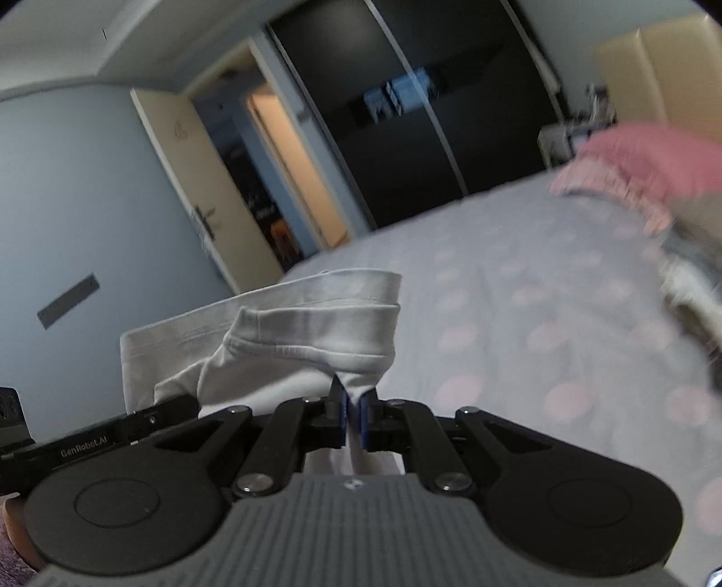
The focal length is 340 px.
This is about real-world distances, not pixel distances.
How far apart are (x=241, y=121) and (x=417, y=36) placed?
242.6 centimetres

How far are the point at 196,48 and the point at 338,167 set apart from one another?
1687mm

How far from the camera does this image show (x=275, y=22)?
1937 mm

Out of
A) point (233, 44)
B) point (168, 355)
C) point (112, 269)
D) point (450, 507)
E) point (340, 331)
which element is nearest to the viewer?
point (450, 507)

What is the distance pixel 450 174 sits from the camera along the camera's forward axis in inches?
89.94

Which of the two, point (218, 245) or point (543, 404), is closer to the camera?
point (543, 404)

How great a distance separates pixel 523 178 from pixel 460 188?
18.85 inches

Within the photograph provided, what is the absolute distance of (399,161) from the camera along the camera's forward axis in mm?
2343

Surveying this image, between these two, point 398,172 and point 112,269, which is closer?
point 112,269

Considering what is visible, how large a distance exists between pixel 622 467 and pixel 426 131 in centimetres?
250.9

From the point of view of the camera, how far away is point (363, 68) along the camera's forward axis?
203.3cm

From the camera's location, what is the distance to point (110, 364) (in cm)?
147.2

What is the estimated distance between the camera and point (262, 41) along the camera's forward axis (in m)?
1.981

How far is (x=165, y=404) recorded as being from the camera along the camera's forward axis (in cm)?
19.0

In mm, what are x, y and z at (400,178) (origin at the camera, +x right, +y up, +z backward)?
(304, 935, -2401)

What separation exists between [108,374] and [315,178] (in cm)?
340.8

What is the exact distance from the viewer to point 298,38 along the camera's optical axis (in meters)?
1.987

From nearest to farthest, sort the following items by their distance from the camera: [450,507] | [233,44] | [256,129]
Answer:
[450,507]
[233,44]
[256,129]

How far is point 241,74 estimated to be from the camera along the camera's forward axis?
2974 millimetres

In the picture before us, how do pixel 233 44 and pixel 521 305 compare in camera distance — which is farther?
pixel 233 44

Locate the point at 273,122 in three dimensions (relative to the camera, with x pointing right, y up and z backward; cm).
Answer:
(-106.0, 220.0, -361.5)

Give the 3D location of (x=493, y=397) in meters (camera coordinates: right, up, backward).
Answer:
(0.201, -0.141, -0.468)

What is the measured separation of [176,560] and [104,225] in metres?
2.122
